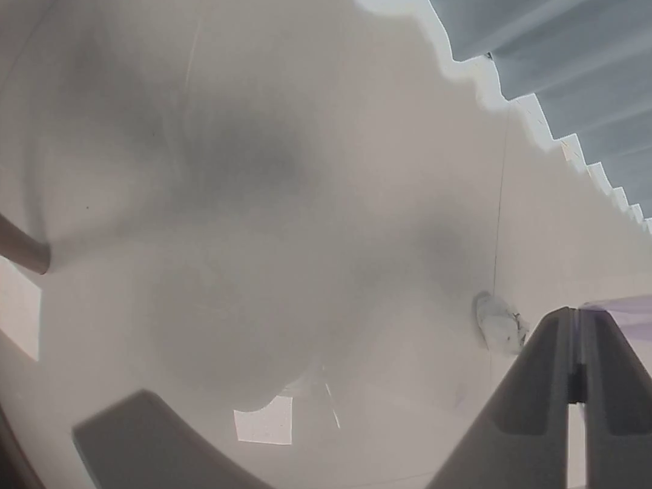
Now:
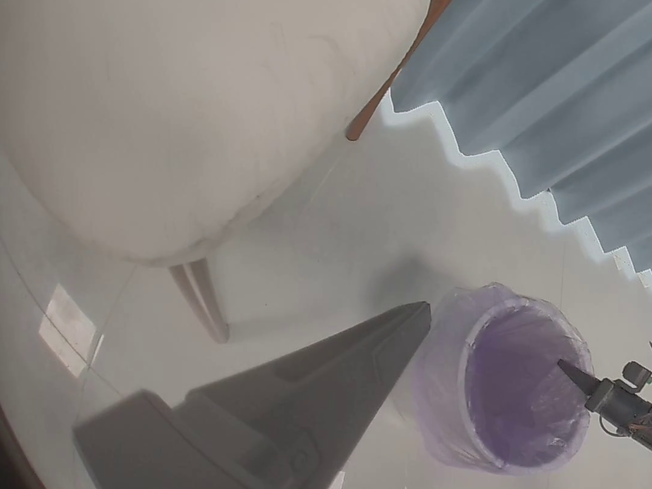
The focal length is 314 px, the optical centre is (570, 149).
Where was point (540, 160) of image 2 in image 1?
[482, 9]
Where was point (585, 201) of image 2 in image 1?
[535, 72]
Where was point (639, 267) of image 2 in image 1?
[589, 159]
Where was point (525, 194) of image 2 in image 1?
[458, 55]
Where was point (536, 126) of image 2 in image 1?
out of view
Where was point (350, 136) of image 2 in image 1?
out of view
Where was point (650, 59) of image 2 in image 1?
out of view
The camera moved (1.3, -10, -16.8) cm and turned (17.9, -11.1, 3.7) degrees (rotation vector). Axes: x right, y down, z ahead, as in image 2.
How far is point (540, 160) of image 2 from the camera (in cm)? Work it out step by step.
In image 1: (482, 9)
Lens distortion: too large to triangulate
Depth ~ 78.9 cm
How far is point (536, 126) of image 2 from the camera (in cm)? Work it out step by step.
In image 1: out of view, so can't triangulate
Depth ~ 78.5 cm
